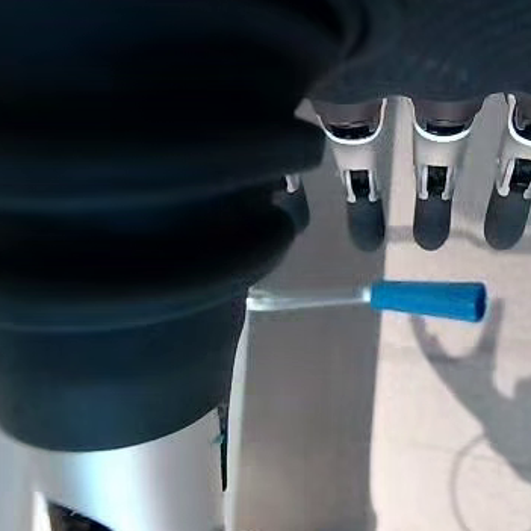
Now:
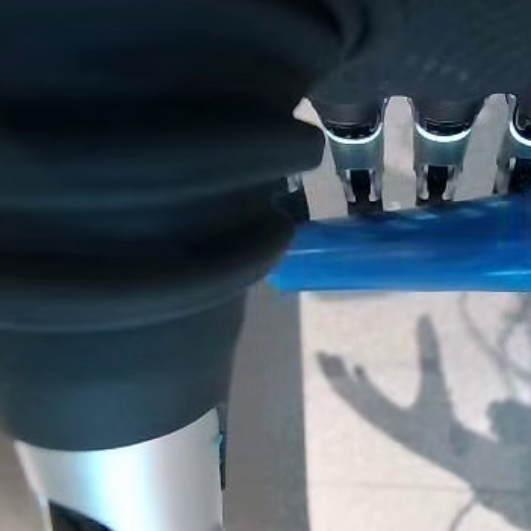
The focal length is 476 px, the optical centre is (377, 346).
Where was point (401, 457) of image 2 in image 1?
[439, 428]
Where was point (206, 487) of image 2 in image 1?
on the gripper
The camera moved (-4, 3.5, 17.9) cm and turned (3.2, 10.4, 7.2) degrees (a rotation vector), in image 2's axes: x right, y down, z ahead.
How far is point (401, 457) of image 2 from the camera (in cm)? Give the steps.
Same point in image 1: (439, 428)
Lens distortion: small
Without the rotation = (439, 428) rotated by (-3.2, -10.4, -7.2) degrees = (364, 452)
Shift in x = 364 - 401 = -37 px
Pixels from centre = 364 - 377 = -13 px
Depth = (focal length * move right - pixels from centre * move ahead) / shift = (476 * (-4) - (-13) * 17.9) / (-37) = (-1904 - (-232.7)) / (-37) = -1671.3 / (-37) = 45.2 cm
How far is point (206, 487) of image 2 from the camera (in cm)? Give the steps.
Same point in image 1: it moves with the camera, so can't triangulate
Estimated depth ≈ 10.1 cm
